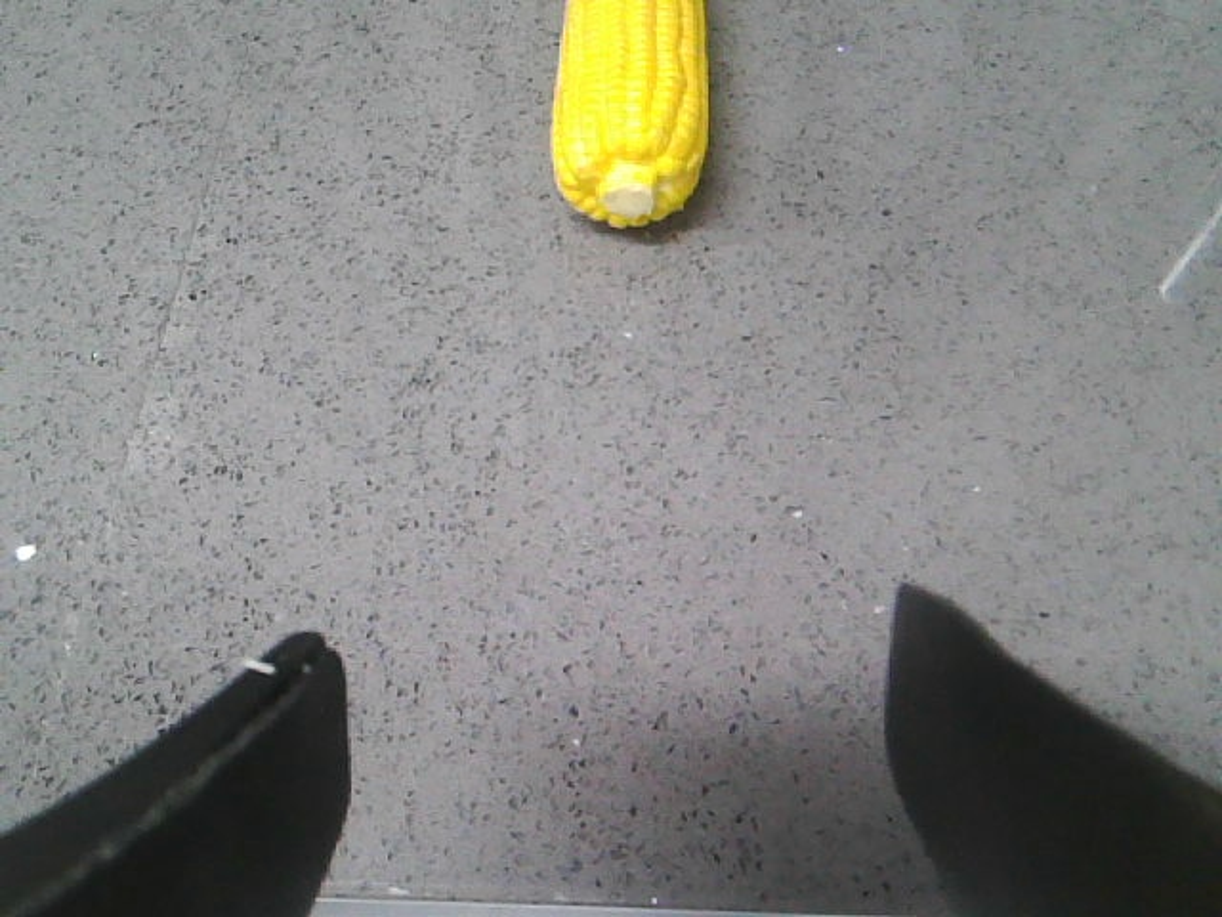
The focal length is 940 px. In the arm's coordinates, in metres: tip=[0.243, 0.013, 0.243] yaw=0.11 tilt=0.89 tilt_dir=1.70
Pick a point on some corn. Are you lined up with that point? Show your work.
Corn: pixel (631, 106)
Going straight down, the gripper lands at: (641, 841)
Gap right in the image ≈ 0.003 m
Gap up in the image ≈ 0.202 m
Image right, in the arm's axes = (cos(yaw), sin(yaw)) = (cos(0.11), sin(0.11)) = (0.994, 0.110)
Image up, in the arm's axes = (-sin(yaw), cos(yaw)) = (-0.110, 0.994)
Move = gap right × image right + gap up × image up = 0.003 × (0.994, 0.110) + 0.202 × (-0.110, 0.994) = (-0.019, 0.201) m
Target = tip + move = (0.243, 0.013) + (-0.019, 0.201) = (0.224, 0.214) m
Length of the move = √((-0.019)² + 0.201²) = 0.202 m
Lined up (within 0.02 m)? 0.202 ≥ 0.02, so no
